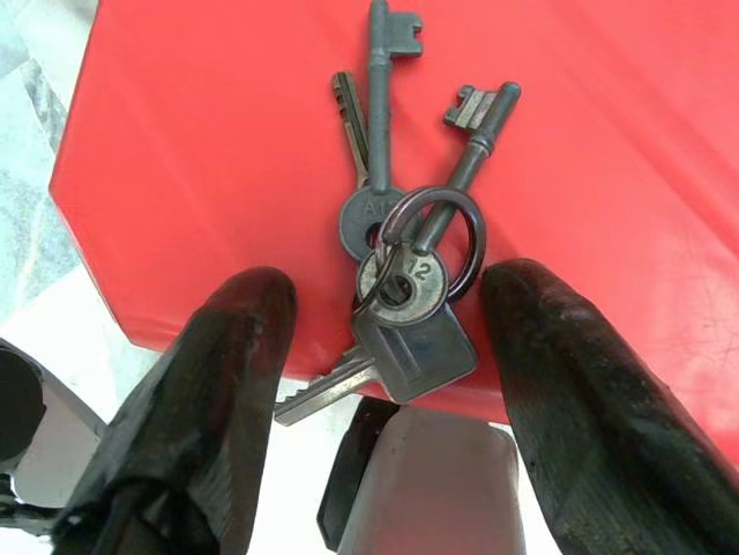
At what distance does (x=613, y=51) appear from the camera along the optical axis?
0.101 m

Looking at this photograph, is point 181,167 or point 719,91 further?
point 181,167

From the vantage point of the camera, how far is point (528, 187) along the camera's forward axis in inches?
4.07

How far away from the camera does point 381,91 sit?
102 millimetres

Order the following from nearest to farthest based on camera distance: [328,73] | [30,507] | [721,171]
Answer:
[721,171] < [328,73] < [30,507]

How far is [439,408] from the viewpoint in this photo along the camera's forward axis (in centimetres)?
9.7

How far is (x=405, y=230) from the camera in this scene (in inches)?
3.66

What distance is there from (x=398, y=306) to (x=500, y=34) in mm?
67

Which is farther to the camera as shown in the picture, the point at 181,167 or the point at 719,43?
the point at 181,167

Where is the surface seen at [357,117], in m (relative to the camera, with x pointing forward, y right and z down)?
(0.105, -0.002, -0.034)

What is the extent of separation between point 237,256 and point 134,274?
30 mm

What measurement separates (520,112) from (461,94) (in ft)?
0.045

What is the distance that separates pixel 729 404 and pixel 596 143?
59mm

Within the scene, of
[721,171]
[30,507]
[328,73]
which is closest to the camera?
[721,171]

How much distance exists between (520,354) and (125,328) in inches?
3.96

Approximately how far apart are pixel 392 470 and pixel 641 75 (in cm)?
17.2

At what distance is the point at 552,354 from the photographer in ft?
0.218

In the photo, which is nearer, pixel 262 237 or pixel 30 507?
pixel 262 237

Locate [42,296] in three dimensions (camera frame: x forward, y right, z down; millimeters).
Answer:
(673, -471, 41)

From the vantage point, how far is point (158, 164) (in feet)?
0.399

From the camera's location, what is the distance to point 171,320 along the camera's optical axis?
0.387 ft

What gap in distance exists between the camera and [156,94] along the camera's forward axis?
0.122 meters

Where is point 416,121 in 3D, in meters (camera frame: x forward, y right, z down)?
(0.107, 0.011, -0.034)
